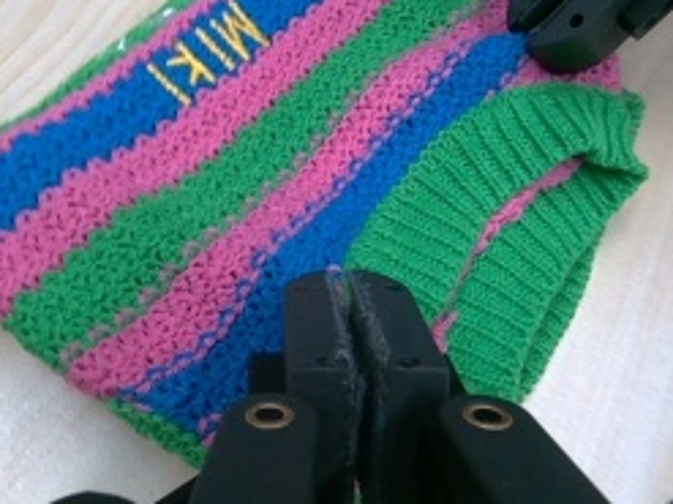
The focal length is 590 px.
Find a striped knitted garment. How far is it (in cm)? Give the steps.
Location: (320, 126)
Opposite edges: (122, 45), (536, 378)
Apparent size = sqrt((536 - 122)^2 + (378 - 45)^2) = 531 px
True size: about 12.3 cm
Depth = focal length * true size / apparent size = 590 * 12.3 / 531 = 13.7 cm
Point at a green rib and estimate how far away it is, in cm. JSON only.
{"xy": [94, 287], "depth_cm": 11.6}
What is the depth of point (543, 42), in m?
0.149
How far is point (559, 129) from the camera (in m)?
0.139
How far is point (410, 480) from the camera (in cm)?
7.9
